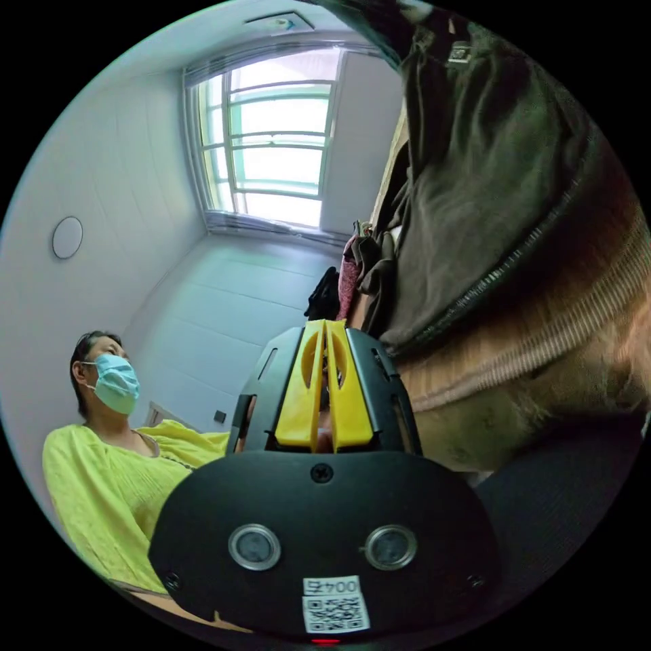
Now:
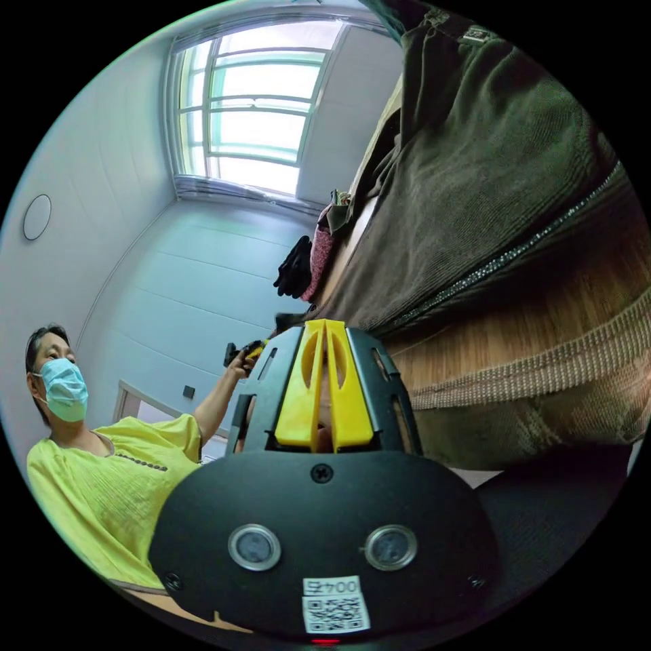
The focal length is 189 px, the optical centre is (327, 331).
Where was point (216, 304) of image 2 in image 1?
[249, 333]
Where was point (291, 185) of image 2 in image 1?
[315, 218]
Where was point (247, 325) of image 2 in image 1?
hidden
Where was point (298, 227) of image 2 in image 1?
[326, 259]
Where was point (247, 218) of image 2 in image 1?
[277, 252]
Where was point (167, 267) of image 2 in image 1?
[201, 298]
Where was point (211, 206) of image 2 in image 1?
[241, 240]
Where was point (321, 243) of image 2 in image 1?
[348, 273]
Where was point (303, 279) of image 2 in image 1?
[332, 308]
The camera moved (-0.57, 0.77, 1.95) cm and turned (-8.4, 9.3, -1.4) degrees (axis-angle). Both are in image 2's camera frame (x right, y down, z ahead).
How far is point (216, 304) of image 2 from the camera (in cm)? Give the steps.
Match in image 1: (249, 333)
Lens distortion: too large to triangulate
Estimated depth ≈ 172.3 cm
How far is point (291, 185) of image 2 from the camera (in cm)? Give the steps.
Match in image 1: (315, 218)
Lens distortion: too large to triangulate
Estimated depth ≈ 205.1 cm
